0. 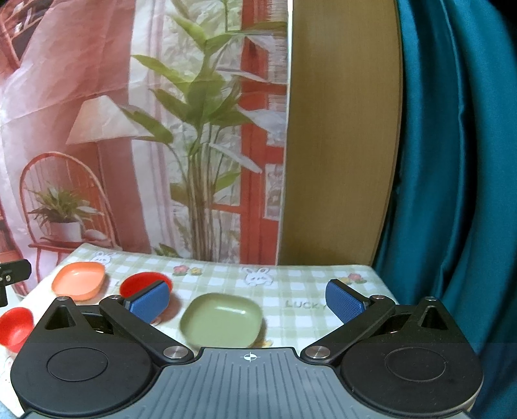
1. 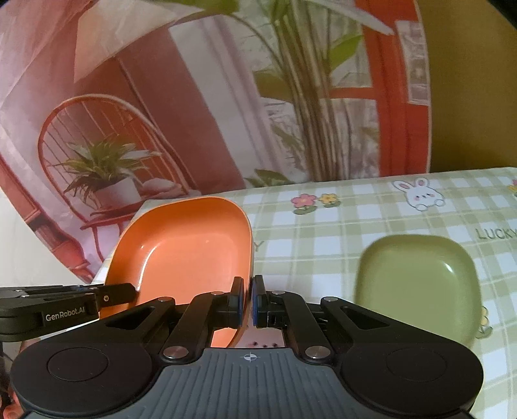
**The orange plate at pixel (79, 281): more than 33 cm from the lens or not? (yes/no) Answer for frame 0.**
Yes

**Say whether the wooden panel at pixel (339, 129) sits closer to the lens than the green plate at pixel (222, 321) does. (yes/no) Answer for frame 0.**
No

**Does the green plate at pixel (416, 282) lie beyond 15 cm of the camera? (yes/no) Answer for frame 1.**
Yes

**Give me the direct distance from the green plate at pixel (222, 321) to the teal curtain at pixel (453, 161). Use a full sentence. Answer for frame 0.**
The 3D distance between the green plate at pixel (222, 321) and the teal curtain at pixel (453, 161) comes to 65.8 cm.

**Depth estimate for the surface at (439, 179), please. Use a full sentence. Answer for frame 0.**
The camera is separated from the surface at (439, 179) by 46.7 cm.

